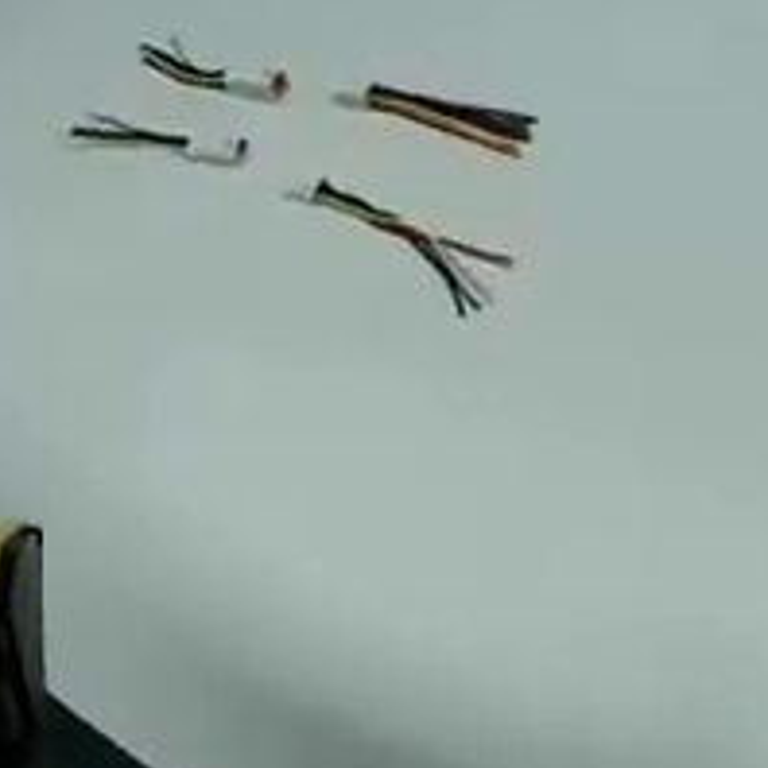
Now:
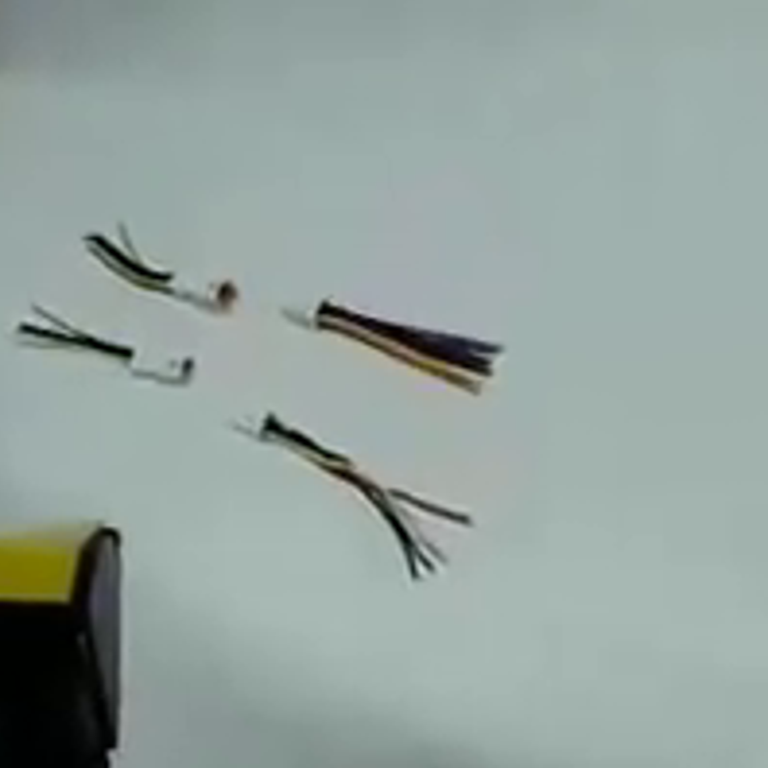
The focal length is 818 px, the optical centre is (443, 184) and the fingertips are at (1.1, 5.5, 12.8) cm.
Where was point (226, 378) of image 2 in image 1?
[279, 155]
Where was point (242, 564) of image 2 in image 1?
[294, 316]
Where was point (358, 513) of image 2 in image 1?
[406, 261]
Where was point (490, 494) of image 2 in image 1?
[532, 244]
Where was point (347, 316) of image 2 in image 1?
[395, 95]
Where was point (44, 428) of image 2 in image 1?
[98, 215]
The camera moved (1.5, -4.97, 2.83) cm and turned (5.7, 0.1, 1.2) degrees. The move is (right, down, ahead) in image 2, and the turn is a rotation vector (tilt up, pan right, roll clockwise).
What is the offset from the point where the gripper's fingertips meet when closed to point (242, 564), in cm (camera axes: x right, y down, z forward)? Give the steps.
In image 1: (294, 316)
Lens distortion: too large to triangulate
Estimated depth ≈ 23.5 cm
Right of the camera ≈ -6.4 cm
Down from the camera ≈ 12.1 cm
From the fingertips = (right, down, depth) − fingertips = (-6.4, 12.1, 23.5) − (1.1, 5.5, 12.8) = (-7.5, 6.6, 10.7) cm
If I closed now, would that point be between the fingertips? no
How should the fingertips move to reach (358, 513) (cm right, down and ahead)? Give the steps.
In image 1: (406, 261)
Lens distortion: too large to triangulate
Estimated depth ≈ 24.0 cm
Right of the camera ≈ -2.6 cm
Down from the camera ≈ 10.3 cm
From the fingertips = (right, down, depth) − fingertips = (-2.6, 10.3, 24.0) − (1.1, 5.5, 12.8) = (-3.7, 4.8, 11.2) cm
If I closed now, would that point be between the fingertips? no
